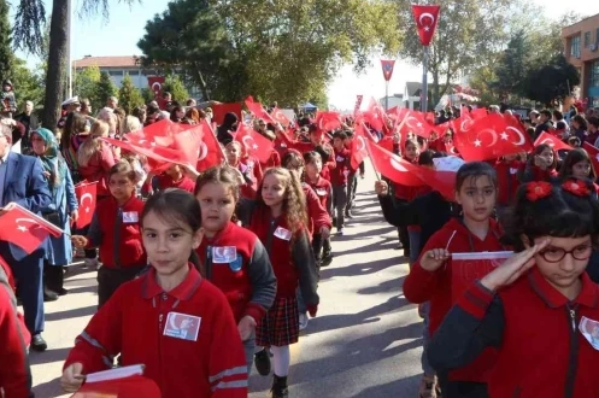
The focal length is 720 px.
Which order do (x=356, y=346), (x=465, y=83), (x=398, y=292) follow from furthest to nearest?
1. (x=465, y=83)
2. (x=398, y=292)
3. (x=356, y=346)

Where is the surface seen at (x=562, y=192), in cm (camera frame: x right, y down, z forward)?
(85, -2, 230)

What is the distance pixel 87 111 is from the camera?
1258 cm

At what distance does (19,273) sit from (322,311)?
2.86 metres

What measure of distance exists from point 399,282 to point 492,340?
20.3 ft

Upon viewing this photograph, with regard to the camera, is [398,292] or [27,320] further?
[398,292]

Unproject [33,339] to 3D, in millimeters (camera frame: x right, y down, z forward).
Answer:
(-2206, 1162, 6034)

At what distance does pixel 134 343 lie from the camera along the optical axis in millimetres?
2500

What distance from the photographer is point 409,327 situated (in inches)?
261

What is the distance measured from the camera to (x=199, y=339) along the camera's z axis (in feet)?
8.10

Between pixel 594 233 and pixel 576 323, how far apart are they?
11.6 inches

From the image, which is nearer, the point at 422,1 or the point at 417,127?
the point at 417,127

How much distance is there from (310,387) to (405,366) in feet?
2.83

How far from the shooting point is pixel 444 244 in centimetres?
355

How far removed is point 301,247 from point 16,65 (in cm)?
4266

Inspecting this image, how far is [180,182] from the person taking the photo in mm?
6296

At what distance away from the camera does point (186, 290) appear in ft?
8.20

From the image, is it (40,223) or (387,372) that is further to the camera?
(387,372)

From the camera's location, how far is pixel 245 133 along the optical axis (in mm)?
8329

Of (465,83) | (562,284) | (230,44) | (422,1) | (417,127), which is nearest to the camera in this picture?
(562,284)

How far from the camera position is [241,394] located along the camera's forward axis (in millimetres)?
2384

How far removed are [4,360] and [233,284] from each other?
4.30 feet

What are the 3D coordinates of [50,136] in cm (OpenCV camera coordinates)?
(-280, -70, 812)
